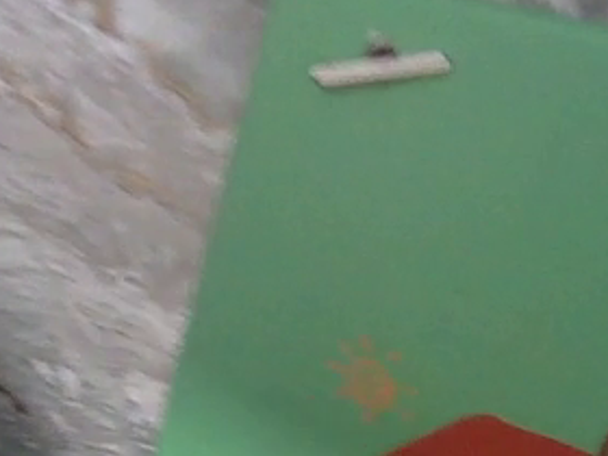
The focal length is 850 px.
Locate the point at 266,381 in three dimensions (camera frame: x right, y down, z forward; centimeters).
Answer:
(-0.5, 2.1, 11.4)

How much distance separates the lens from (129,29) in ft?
0.45

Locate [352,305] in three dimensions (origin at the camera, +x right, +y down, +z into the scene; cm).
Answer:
(0.6, 1.0, 11.0)

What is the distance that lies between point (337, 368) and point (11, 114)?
0.08 m

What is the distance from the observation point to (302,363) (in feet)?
0.37

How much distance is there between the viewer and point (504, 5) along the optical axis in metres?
0.12

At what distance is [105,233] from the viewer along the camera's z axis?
0.458 feet

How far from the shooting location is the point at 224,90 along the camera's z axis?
5.15 inches

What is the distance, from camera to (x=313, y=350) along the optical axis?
0.367ft

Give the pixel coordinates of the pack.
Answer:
(524, 305)

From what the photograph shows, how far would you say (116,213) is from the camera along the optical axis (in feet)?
0.46

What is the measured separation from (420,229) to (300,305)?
19 mm

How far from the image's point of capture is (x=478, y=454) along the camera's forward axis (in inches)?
4.11

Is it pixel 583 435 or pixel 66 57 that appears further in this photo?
pixel 66 57

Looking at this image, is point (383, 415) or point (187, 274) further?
point (187, 274)

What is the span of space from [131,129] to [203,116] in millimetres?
13
